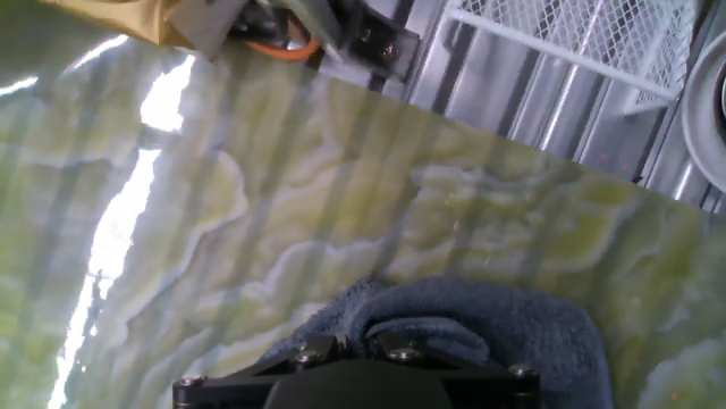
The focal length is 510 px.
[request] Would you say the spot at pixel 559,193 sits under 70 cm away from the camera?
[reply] yes
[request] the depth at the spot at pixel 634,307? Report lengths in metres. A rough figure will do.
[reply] The depth of the spot at pixel 634,307 is 0.30 m.
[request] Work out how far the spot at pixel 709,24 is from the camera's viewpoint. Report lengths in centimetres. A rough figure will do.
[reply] The z-distance from the camera to the spot at pixel 709,24 is 29 cm.
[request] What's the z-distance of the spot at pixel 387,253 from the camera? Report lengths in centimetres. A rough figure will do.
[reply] The z-distance from the camera to the spot at pixel 387,253 is 31 cm.
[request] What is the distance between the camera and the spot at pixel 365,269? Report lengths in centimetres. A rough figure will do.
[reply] In this image, the depth of the spot at pixel 365,269 is roughly 31 cm.
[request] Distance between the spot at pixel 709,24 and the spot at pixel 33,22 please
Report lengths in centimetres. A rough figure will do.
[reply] distance from the spot at pixel 709,24 to the spot at pixel 33,22 is roughly 40 cm
